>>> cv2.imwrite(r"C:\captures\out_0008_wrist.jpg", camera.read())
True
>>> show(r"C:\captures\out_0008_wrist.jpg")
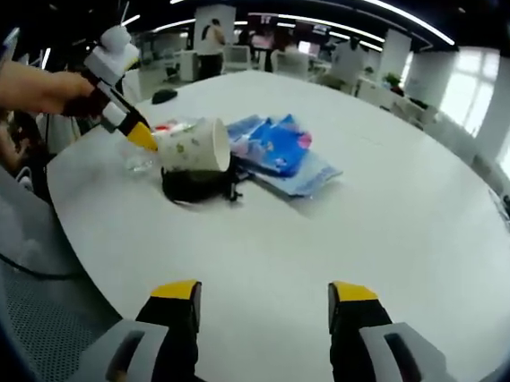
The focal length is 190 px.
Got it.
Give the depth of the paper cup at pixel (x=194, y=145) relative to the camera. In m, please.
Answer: 0.209
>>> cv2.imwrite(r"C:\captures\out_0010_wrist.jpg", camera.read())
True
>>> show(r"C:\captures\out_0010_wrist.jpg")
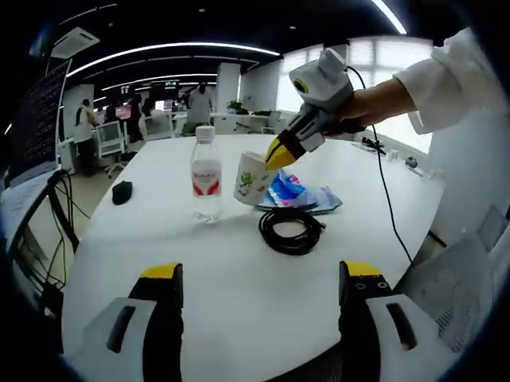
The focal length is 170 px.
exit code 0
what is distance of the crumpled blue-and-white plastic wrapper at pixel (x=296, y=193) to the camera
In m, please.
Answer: 0.376
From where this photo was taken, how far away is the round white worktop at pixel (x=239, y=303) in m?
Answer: 0.179
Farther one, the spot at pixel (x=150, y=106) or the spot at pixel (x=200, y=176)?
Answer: spot at pixel (x=150, y=106)
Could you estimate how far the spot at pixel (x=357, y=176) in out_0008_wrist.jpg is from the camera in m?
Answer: 0.308
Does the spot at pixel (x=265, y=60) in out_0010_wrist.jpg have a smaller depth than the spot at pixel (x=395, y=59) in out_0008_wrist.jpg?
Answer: No.
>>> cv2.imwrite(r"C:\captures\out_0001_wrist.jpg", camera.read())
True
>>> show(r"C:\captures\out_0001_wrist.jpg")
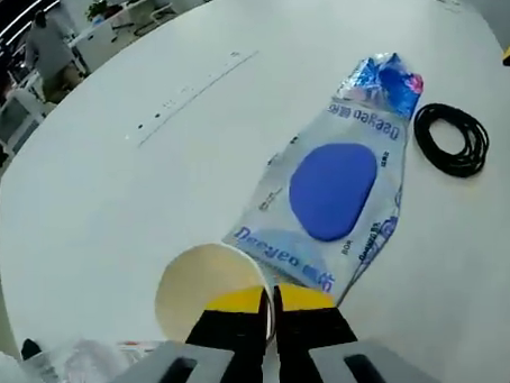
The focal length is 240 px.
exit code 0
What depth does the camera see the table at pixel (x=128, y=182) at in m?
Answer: 0.285
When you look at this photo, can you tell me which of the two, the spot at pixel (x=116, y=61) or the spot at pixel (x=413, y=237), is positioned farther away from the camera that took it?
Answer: spot at pixel (x=116, y=61)
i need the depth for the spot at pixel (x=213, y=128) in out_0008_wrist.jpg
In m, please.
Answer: 0.208
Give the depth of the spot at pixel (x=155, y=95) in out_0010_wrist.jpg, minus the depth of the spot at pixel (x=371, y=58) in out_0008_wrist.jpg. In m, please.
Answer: -1.312
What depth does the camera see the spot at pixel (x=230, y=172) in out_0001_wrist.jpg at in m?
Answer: 0.259
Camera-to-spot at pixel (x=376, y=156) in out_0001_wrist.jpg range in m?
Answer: 0.222
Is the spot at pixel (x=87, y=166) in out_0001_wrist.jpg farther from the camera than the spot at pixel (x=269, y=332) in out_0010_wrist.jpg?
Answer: Yes.
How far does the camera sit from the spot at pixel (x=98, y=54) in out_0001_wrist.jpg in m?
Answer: 2.003
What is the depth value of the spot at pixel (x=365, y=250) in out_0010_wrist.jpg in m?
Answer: 0.270
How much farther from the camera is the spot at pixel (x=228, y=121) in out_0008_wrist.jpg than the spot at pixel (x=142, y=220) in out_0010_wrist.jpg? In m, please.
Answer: 0.127
